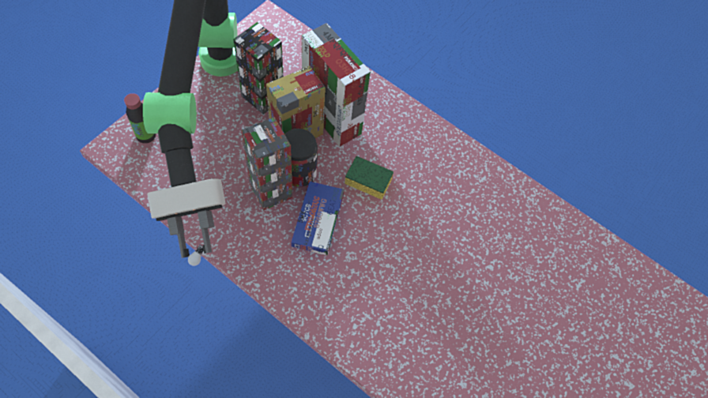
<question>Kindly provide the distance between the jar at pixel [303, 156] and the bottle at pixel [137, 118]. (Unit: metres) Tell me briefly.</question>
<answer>About 0.36 m apart.</answer>
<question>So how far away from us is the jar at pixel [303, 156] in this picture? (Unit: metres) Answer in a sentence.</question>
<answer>It's about 1.27 m away.</answer>
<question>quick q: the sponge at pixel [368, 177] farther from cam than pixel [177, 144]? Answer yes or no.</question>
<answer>yes</answer>
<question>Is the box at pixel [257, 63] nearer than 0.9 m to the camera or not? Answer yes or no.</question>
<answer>no</answer>
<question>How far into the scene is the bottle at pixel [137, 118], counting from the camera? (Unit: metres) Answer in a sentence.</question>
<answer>I'd estimate 1.32 m.</answer>
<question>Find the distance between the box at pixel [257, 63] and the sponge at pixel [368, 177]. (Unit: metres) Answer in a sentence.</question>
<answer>They're about 0.32 m apart.</answer>
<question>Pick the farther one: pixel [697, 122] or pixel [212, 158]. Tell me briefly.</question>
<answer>Looks like pixel [697, 122].</answer>
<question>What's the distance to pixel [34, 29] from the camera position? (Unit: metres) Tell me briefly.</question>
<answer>Around 2.52 m.</answer>
